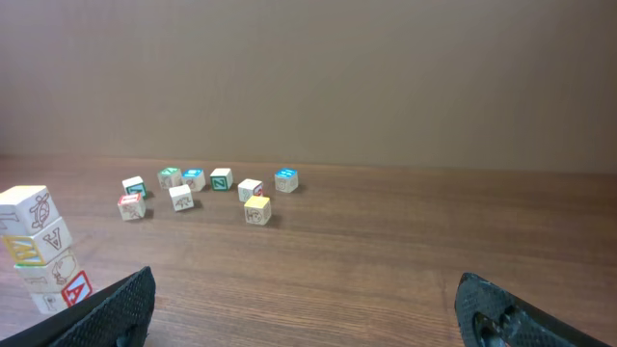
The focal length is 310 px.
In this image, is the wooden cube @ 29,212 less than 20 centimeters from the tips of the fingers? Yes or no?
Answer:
no
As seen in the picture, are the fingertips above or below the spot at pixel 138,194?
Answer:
below
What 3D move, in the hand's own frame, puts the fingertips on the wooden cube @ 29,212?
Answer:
22.2 centimeters to the left, then 6.1 centimeters down, then 13.8 centimeters forward
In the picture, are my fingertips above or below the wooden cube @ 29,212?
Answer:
below
